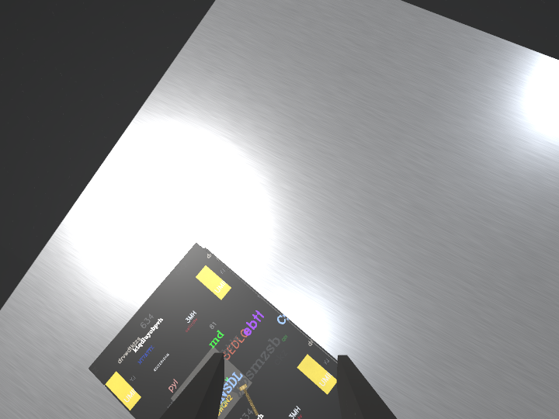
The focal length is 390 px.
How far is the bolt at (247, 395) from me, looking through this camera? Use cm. 34.3 centimetres
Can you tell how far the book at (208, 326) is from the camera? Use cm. 36.6 centimetres
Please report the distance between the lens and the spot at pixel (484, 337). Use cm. 36.9 centimetres
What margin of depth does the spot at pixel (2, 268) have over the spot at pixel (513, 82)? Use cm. 97.0 centimetres
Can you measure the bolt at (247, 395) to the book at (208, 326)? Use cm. 7.0 centimetres
